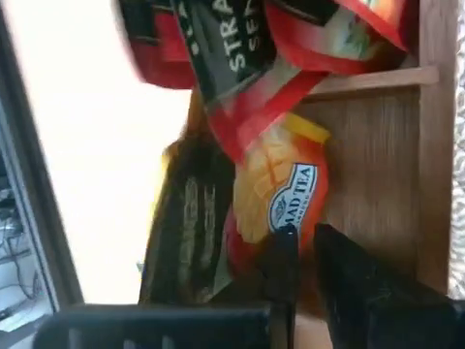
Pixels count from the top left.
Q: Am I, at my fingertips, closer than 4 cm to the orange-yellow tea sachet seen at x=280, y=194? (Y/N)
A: Y
